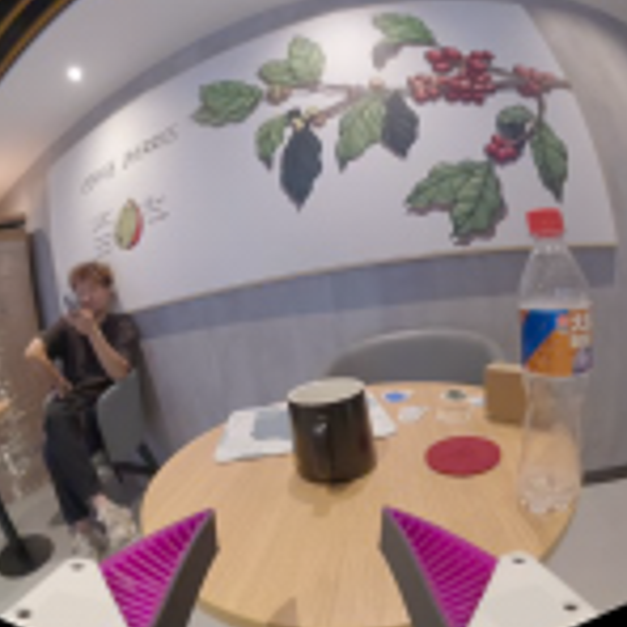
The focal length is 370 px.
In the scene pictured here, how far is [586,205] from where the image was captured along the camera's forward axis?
109.5 cm

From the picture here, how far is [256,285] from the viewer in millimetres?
1599

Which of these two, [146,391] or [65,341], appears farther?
[146,391]

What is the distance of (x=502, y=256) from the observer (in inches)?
49.87

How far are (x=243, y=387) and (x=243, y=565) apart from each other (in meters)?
1.502

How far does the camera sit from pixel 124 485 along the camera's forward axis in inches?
83.57

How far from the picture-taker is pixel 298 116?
136.7 centimetres

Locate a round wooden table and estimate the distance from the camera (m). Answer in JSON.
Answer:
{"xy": [247, 548], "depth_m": 0.285}

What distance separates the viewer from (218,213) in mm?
1562

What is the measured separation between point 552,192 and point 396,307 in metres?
0.805

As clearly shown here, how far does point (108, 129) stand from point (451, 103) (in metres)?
1.739

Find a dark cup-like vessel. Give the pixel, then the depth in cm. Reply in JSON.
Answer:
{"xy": [328, 434], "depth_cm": 37.8}

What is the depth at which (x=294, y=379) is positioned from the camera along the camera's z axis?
1639mm

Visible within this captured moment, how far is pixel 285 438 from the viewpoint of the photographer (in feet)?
1.730

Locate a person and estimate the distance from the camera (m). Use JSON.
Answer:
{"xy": [95, 362], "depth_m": 1.728}

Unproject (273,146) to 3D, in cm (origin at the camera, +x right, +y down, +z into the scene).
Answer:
(-15.6, -70.3, 142.5)

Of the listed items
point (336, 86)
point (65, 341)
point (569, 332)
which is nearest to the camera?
point (569, 332)

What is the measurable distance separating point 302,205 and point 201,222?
0.483 m

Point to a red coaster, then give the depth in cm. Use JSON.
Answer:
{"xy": [463, 455], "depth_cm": 38.9}

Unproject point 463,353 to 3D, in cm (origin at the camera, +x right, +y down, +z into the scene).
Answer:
(51.3, 12.2, 118.9)

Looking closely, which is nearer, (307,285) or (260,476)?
(260,476)
